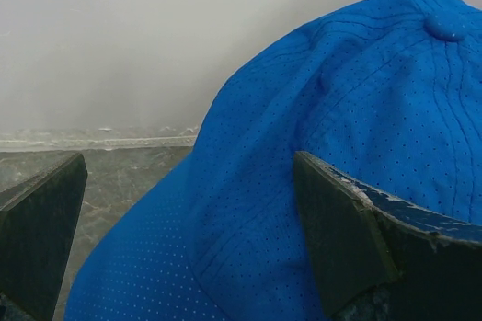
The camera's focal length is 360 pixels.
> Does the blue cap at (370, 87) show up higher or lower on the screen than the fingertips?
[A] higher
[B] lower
A
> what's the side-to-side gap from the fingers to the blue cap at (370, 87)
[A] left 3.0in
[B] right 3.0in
B
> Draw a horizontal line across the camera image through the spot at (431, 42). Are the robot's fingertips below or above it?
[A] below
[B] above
A
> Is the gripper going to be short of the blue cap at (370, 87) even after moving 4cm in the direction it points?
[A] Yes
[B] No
B
